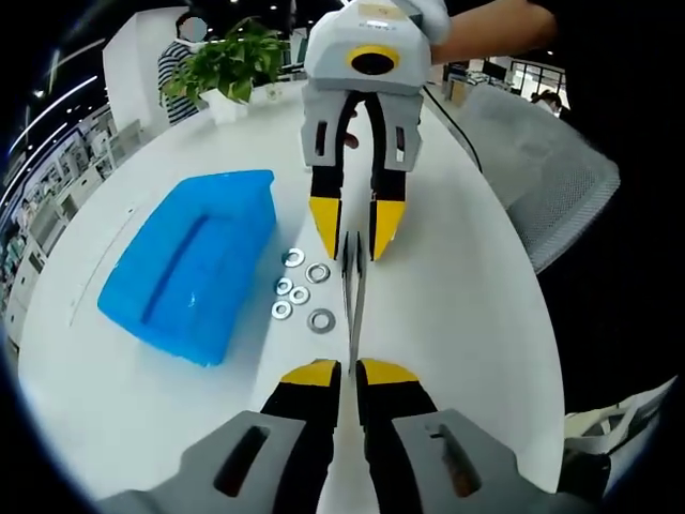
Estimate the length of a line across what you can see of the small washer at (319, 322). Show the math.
True size ≈ 1.9 cm
Edges: (312, 330), (331, 311)
Size in pixels = √((331 - 312)² + (330 - 311)²) = 27 px
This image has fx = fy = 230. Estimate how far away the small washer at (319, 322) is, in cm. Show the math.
Distance from the camera = focal length · true size / size in pixels = 230 · 1.9 / 27 = 16.2 cm
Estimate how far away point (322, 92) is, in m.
0.13
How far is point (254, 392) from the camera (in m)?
0.12
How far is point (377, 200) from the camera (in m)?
0.15
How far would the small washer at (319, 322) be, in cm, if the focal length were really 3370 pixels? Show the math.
Distance from the camera = focal length · true size / size in pixels = 3370 · 1.9 / 27 = 237.1 cm
